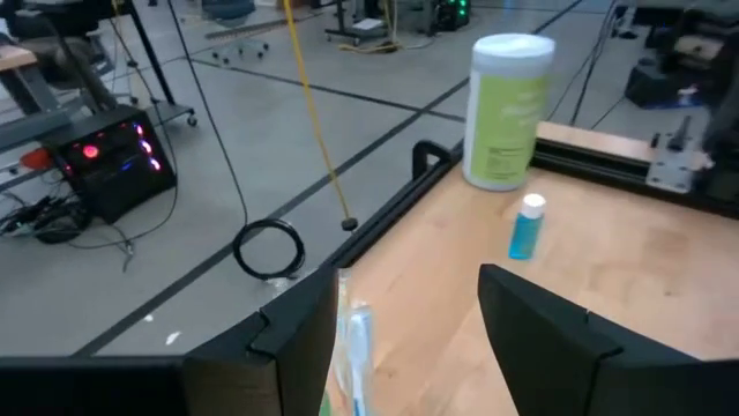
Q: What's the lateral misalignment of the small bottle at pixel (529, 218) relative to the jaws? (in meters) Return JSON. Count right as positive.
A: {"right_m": 0.17}
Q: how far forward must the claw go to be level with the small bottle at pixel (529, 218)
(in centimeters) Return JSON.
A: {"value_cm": 31}
